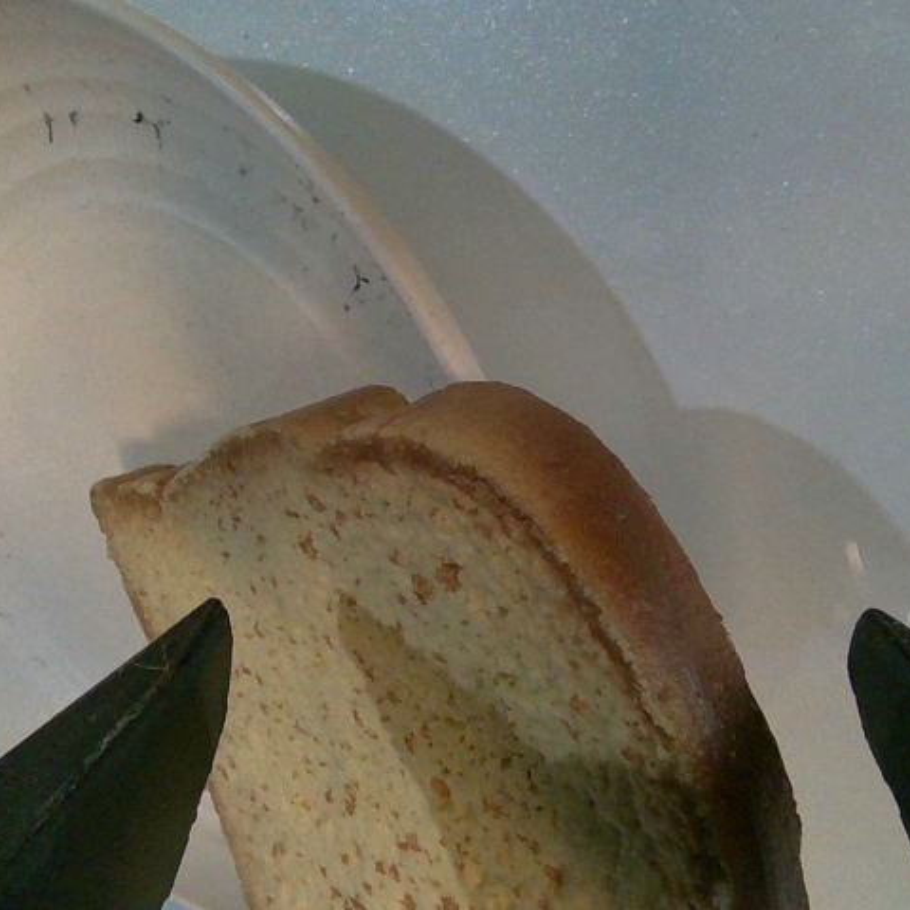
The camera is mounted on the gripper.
Q: How far does the TCP still need to travel forward to reach the level of the plate @ column 126, row 266?
A: about 93 mm
Q: Tell me how to nudge the arm so it's aiming right at the plate @ column 126, row 266.
A: left: 88 mm, up: 23 mm
